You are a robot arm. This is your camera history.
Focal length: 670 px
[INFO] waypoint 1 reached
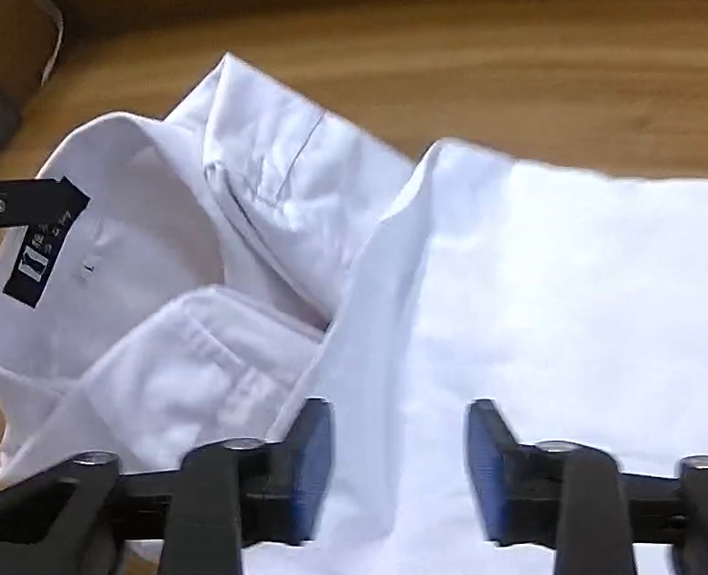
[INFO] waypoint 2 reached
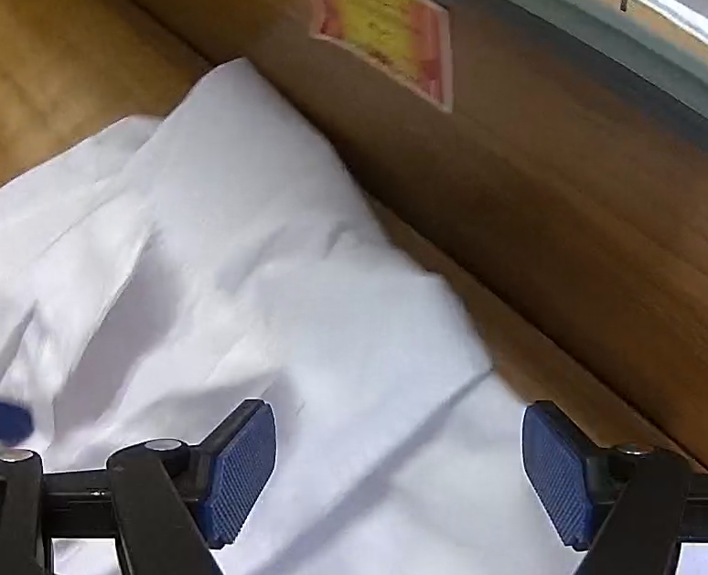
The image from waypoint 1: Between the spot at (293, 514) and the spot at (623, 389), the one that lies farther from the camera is the spot at (623, 389).
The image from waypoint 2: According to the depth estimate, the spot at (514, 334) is 0.247 meters from the camera.
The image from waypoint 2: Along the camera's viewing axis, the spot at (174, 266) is 0.262 meters out.
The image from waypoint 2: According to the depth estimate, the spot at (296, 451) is 0.218 meters from the camera.
